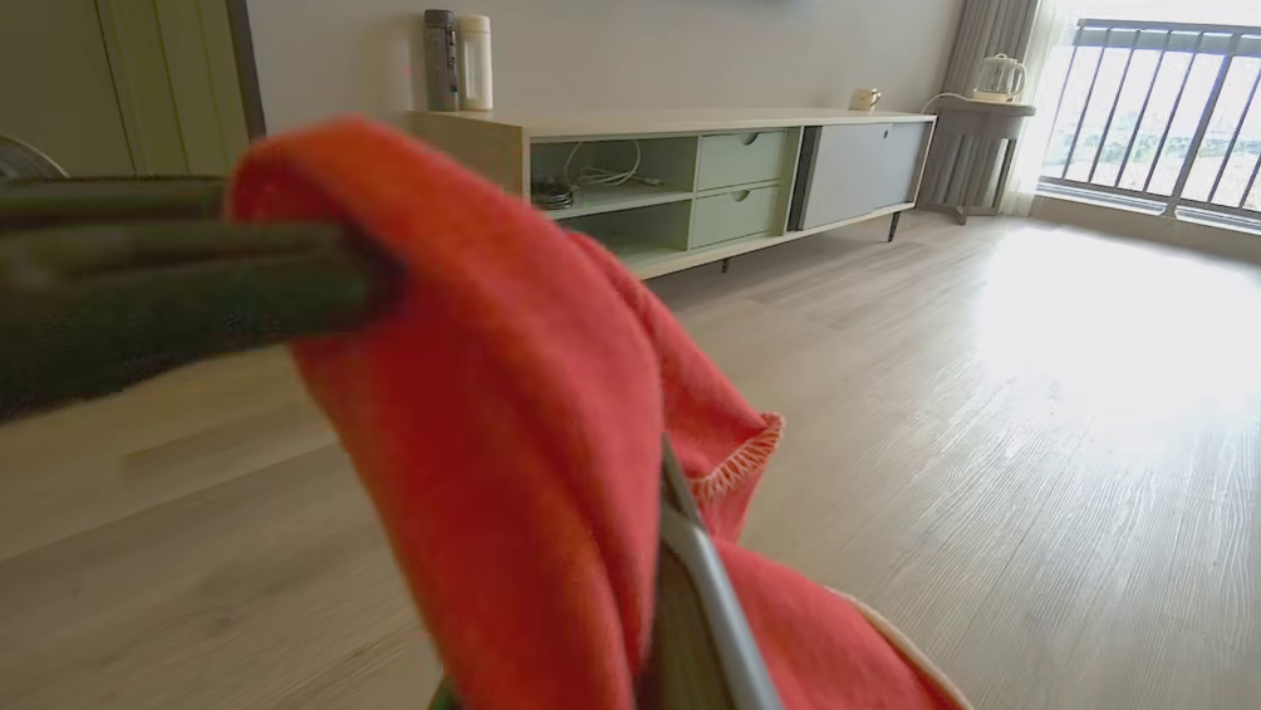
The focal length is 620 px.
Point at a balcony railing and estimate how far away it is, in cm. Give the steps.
Position in the image: (1232, 122)
Endpoints: (1223, 217), (1237, 27)
Size in pixels = √((1237 − 1223)² + (217 − 27)²) = 191 px
Physical size ≈ 89.2 cm
Distance = focal length × physical size / size in pixels = 620 × 89.2 / 191 = 289.5 cm
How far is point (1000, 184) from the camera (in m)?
3.179
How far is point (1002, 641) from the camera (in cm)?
75.7
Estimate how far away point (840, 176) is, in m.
2.064
